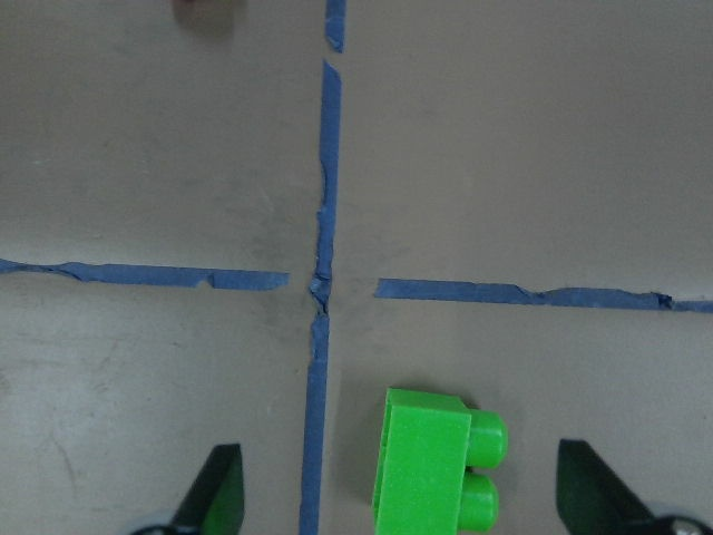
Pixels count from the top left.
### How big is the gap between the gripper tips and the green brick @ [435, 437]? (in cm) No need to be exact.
Around 8 centimetres

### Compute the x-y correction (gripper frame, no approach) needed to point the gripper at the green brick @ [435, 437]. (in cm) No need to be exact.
Right by 2 centimetres / down by 3 centimetres

